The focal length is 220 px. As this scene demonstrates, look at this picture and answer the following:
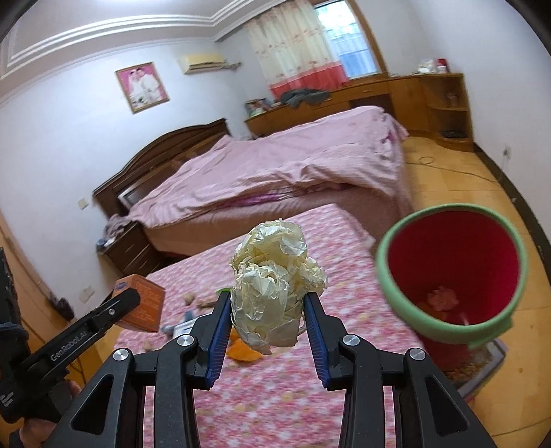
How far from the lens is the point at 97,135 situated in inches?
61.82

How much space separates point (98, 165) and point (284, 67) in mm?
2903

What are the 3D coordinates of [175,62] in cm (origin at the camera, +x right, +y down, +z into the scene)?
(-134.8, -225.6, 226.6)

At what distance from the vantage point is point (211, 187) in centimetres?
137.3

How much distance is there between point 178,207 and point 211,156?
1117mm

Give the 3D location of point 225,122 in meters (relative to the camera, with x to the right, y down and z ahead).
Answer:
(-0.716, -1.492, 2.980)

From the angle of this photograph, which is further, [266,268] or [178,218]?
[178,218]

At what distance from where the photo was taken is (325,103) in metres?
2.707

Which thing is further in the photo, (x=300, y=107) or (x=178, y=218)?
(x=300, y=107)

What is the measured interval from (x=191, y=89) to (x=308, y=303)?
10.896 ft

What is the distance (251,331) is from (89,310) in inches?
89.45

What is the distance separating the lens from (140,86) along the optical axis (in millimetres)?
1908

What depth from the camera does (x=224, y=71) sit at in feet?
9.985

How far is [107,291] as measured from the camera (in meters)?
1.610

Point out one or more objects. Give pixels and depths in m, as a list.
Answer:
- red bin (451, 270): 0.356 m
- table (275, 401): 0.193 m
- crumpled paper ball (272, 278): 0.102 m

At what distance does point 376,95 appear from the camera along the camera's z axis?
7.646ft

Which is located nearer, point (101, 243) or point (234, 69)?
point (101, 243)

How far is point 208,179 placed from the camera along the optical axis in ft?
5.615
